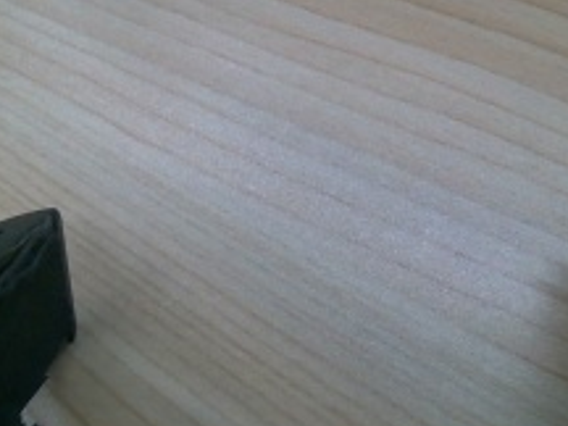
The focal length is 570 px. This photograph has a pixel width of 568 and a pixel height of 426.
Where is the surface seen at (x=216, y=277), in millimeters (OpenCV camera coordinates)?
(-12, 11, 104)

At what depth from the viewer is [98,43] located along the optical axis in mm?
125

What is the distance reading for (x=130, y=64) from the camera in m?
0.123

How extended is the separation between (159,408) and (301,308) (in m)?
0.029

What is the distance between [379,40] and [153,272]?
6.9 cm

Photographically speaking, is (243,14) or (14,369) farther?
(243,14)

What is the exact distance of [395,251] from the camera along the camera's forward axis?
0.105 metres

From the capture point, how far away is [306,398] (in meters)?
0.096

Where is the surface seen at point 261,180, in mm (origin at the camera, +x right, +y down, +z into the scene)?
(-4, -7, 111)

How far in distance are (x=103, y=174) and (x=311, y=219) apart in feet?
0.137

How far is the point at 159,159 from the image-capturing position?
11.4 cm

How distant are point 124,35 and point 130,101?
0.018 m

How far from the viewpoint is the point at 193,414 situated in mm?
95

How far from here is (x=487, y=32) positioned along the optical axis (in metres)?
0.124

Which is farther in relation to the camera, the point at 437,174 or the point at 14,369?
the point at 437,174

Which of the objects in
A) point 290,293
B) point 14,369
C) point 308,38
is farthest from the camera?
point 308,38

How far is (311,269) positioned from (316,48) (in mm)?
50

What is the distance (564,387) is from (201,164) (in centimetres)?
7.6

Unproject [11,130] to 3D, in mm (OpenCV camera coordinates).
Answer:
(-56, -17, 117)

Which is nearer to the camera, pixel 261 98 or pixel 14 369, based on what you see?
pixel 14 369

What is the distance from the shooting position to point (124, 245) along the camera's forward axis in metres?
0.107

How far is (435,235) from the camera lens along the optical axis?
0.106m

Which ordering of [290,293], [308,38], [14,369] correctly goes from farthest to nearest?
[308,38], [290,293], [14,369]
